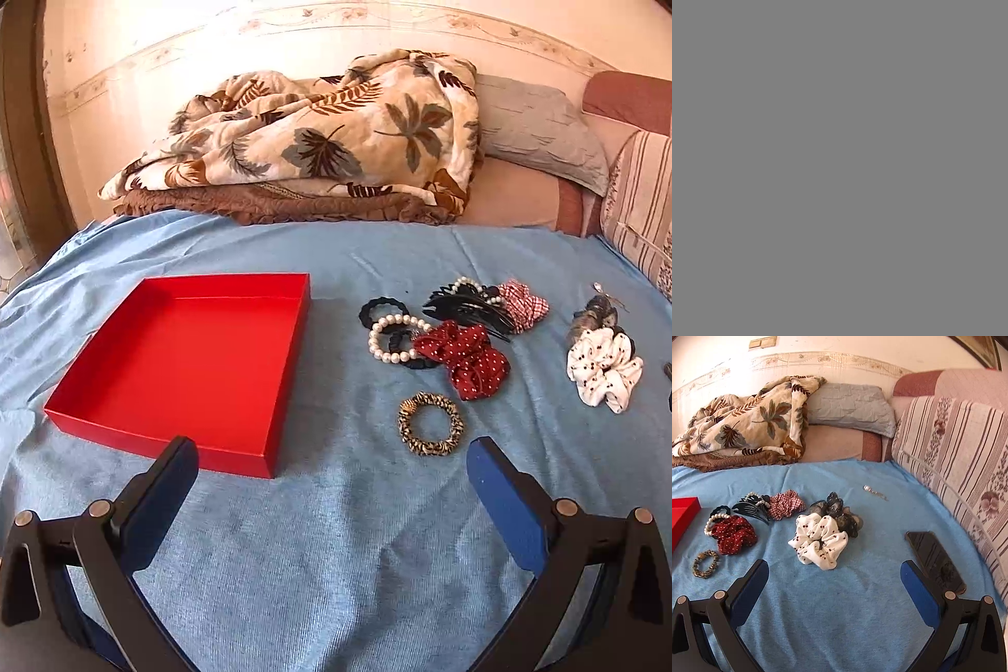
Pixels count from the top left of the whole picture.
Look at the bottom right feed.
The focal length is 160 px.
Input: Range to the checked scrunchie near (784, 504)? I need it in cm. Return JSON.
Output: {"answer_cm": 31.7}
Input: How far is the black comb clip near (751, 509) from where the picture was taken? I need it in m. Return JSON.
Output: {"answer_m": 0.298}
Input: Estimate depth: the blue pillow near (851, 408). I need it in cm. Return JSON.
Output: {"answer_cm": 54.5}
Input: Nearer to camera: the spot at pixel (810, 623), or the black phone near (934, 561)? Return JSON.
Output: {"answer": "spot at pixel (810, 623)"}
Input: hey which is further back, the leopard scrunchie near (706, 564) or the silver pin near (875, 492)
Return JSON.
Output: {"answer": "silver pin"}
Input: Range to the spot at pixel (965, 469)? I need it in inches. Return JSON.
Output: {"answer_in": 11.5}
